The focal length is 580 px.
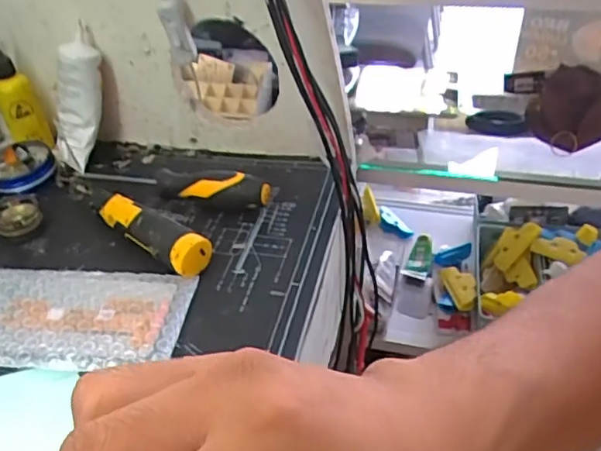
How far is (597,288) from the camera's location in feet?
1.04

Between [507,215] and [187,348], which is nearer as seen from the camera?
[187,348]

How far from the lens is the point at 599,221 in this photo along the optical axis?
3.561 ft

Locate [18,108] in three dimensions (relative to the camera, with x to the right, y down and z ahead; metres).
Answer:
(-0.253, -0.105, 0.507)

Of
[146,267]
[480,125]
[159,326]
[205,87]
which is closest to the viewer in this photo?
[159,326]

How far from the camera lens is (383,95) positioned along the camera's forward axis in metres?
1.06

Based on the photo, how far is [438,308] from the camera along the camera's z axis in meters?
1.00

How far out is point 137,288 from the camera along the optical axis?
404 millimetres

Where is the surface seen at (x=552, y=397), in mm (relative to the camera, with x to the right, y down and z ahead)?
(109, 75, 255)

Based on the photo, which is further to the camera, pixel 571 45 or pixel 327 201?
pixel 571 45

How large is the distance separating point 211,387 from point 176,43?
1.195 ft

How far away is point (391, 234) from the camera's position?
115.2cm

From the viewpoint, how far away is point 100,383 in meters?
0.17

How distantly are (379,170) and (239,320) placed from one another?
1.609 ft

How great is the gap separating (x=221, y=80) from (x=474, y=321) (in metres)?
0.57

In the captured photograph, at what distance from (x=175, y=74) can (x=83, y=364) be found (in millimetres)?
267

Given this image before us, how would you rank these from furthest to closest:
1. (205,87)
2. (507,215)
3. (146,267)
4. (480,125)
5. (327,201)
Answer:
(507,215), (480,125), (205,87), (327,201), (146,267)

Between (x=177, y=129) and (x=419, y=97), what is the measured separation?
66.7 cm

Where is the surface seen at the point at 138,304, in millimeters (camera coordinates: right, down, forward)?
(-111, 54, 390)

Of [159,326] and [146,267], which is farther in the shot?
[146,267]

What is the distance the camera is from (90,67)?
482 mm

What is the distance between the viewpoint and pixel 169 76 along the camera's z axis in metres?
0.51

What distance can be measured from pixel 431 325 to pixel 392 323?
0.07 metres
